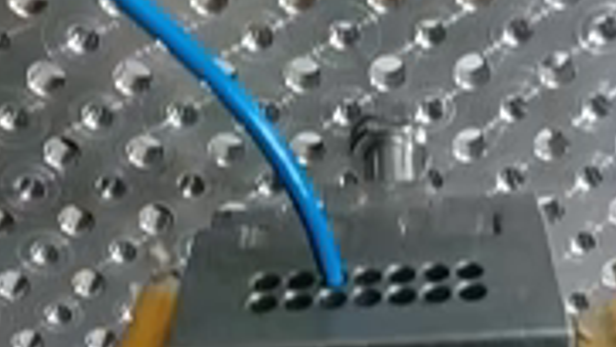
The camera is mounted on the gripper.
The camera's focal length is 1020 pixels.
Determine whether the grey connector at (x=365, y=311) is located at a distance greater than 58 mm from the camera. Yep
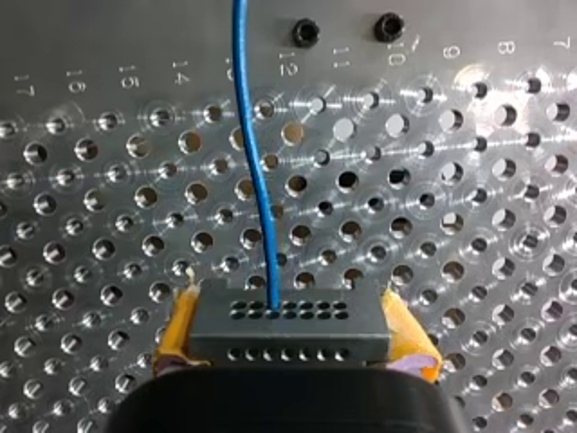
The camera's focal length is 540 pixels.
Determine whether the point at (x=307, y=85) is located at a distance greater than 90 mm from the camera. Yep
